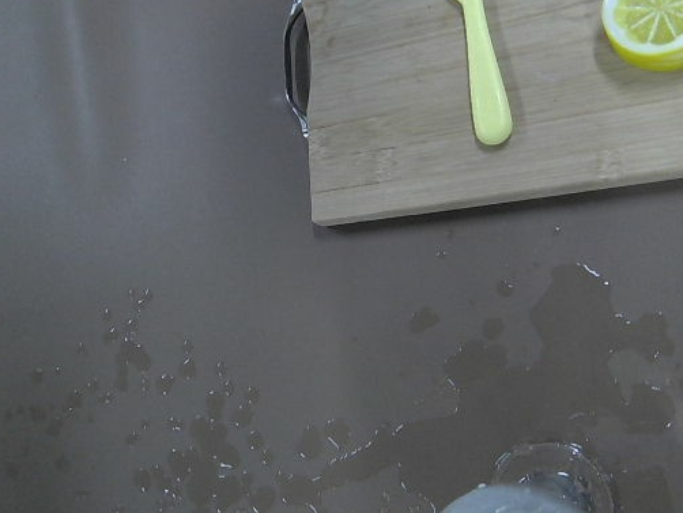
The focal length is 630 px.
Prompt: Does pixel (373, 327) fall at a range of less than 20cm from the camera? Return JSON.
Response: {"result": false}

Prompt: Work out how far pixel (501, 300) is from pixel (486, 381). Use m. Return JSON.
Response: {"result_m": 0.050}

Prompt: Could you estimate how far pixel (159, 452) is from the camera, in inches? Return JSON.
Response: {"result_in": 18.2}

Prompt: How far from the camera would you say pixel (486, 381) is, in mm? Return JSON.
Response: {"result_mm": 377}

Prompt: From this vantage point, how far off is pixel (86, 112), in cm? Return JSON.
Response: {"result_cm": 53.3}

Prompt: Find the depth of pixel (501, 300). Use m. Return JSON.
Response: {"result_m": 0.380}

